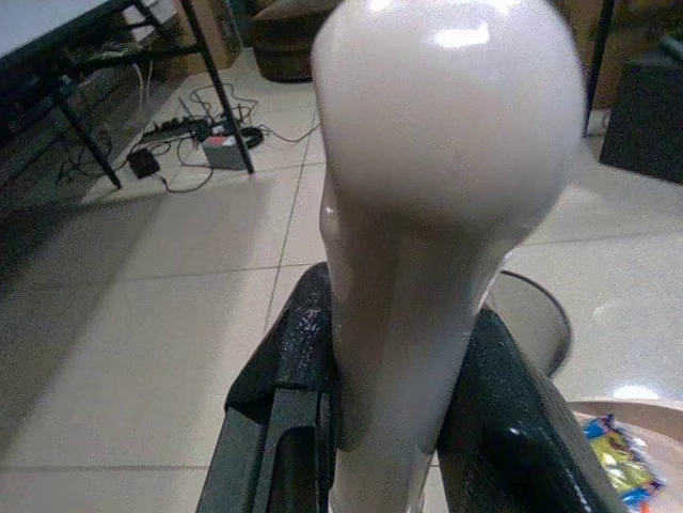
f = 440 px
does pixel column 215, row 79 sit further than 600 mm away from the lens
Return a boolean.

True

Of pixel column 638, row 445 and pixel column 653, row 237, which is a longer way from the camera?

Farther: pixel column 653, row 237

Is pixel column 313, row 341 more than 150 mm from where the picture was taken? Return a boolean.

False

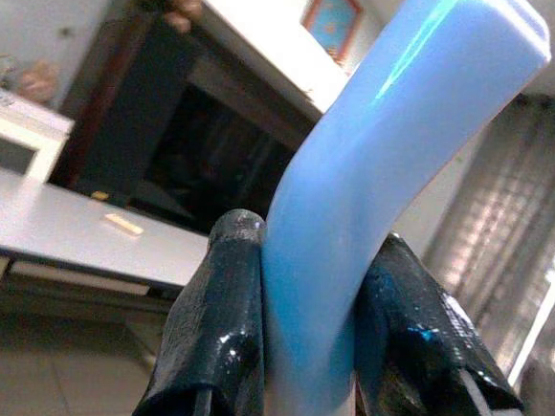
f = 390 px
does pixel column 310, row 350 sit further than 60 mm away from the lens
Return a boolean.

True

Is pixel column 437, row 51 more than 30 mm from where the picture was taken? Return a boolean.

True

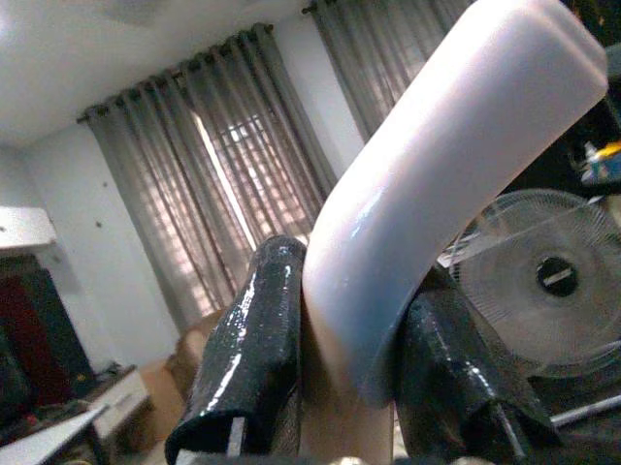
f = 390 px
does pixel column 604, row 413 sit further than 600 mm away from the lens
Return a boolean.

True

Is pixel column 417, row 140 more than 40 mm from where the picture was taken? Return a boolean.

True

